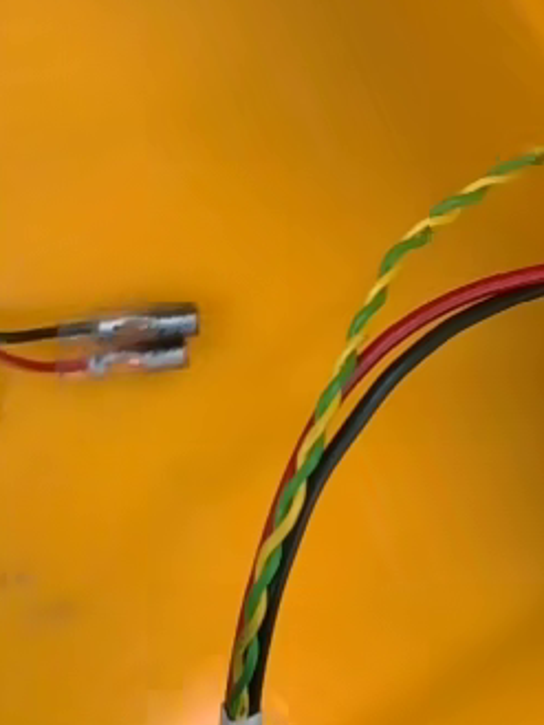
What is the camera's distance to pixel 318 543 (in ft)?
0.528

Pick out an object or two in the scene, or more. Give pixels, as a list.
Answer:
- cable (351, 355)

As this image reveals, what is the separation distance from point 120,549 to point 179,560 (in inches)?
0.45

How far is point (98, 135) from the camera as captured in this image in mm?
141

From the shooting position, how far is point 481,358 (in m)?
0.154

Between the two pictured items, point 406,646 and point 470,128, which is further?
point 406,646

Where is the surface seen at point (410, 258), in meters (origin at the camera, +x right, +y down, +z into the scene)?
(0.023, -0.017, 0.148)

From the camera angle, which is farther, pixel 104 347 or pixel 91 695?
pixel 91 695

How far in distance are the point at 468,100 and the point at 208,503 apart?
0.081 metres

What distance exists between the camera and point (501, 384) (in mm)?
155

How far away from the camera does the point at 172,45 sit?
0.452 ft

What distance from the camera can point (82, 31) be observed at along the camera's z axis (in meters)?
0.137

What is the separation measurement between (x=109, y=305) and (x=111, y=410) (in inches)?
0.74

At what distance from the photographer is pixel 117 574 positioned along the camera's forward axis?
161 mm

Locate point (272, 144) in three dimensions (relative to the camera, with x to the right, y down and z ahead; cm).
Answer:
(0.0, -3.4, 14.3)

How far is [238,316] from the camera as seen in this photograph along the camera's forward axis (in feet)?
0.489

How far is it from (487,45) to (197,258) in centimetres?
5.6
